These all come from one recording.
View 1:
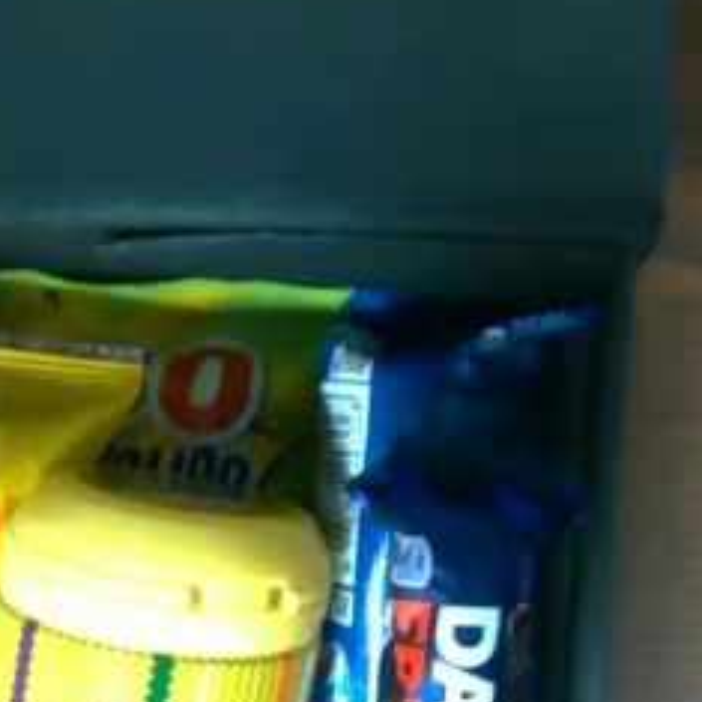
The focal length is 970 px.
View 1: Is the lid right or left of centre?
Left

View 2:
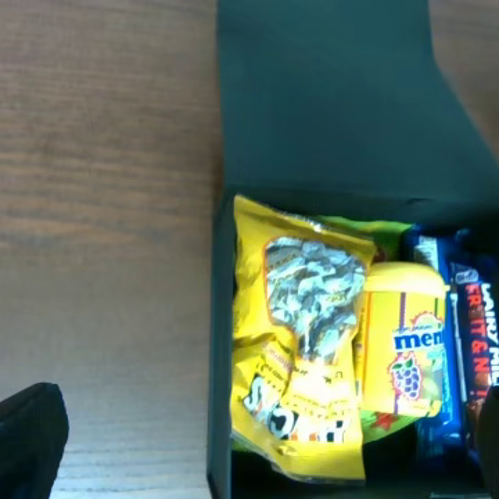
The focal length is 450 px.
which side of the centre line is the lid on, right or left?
Right

